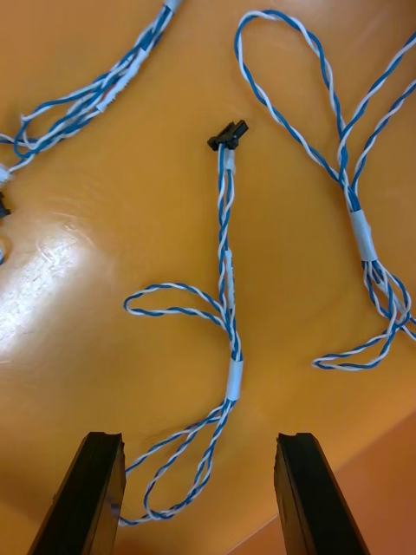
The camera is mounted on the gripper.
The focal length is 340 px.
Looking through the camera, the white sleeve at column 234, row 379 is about 5.7 inches away.
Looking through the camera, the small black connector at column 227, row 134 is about 4.2 inches away.
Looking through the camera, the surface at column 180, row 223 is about 4.9 inches away.
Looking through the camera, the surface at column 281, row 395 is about 6.0 inches away.
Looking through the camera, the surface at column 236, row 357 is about 5.5 inches away.
